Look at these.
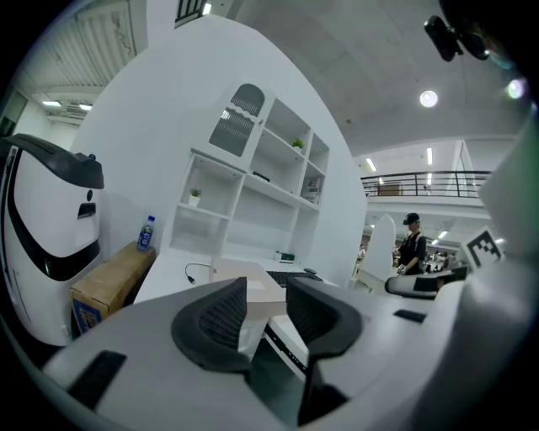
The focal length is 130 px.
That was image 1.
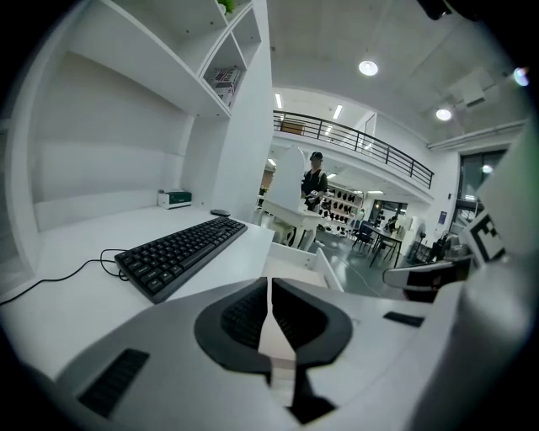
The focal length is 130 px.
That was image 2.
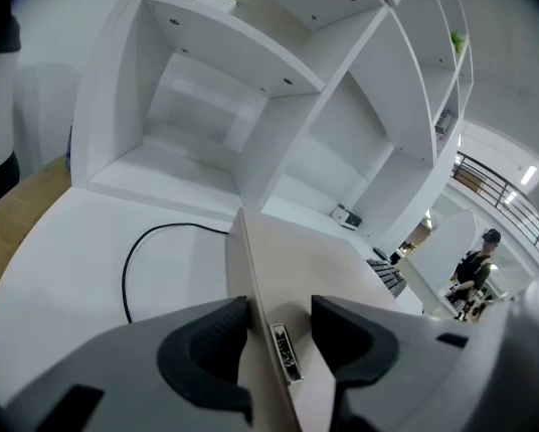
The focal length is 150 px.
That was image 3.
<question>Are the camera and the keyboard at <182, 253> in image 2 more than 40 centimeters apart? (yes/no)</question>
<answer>No.</answer>
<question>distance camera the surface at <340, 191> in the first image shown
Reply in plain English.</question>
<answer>I'd say 156.8 centimeters.</answer>
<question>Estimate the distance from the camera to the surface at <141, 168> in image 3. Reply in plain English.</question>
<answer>Close to 22.7 centimeters.</answer>
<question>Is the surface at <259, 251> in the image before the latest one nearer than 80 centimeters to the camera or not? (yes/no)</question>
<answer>Yes.</answer>
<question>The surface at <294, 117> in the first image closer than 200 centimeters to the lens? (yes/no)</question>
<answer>Yes.</answer>
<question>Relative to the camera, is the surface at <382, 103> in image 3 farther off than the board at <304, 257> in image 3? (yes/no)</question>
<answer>Yes.</answer>
